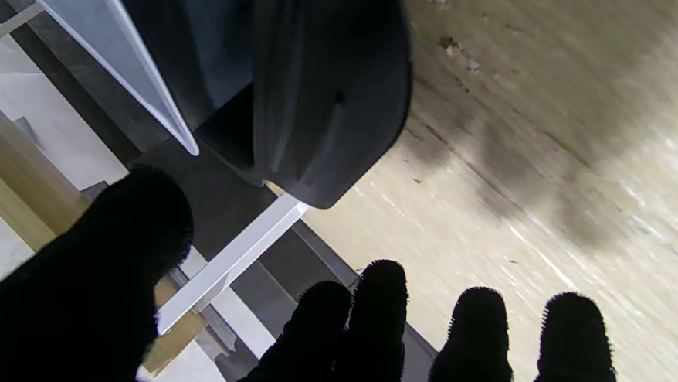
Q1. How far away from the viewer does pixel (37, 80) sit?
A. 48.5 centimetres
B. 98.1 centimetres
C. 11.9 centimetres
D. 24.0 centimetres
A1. A.

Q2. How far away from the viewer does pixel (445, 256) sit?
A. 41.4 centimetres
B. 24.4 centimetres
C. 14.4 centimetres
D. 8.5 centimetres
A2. B.

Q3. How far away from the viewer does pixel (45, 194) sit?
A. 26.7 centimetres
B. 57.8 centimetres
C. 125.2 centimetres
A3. A.

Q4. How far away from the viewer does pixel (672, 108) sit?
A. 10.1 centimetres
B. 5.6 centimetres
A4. A.

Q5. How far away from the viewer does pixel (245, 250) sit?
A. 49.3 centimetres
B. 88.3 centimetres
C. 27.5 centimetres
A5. C.

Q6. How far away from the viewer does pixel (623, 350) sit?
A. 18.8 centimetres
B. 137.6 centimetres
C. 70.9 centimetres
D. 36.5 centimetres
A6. A.

